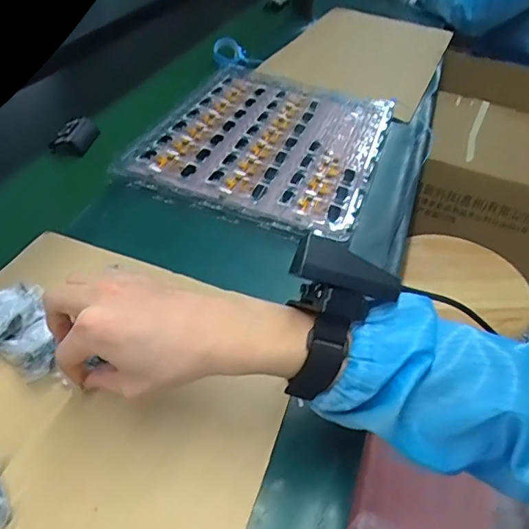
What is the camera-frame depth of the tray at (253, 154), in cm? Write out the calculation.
Opposite edges: (126, 149), (355, 222)
Actual size across the view: about 33.2 cm
Size in the image = sqrt((355 - 126)^2 + (222 - 149)^2) = 240 px
Focal length: about 500 px
Distance from the camera = focal length * actual size / size in the image = 500 * 33.2 / 240 = 69.2 cm
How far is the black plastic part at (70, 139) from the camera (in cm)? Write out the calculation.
Opposite edges: (89, 118), (62, 154)
Actual size across the view: about 6.1 cm
Size in the image = sqrt((89 - 62)^2 + (154 - 118)^2) = 45 px
Distance from the camera = focal length * actual size / size in the image = 500 * 6.1 / 45 = 67.8 cm
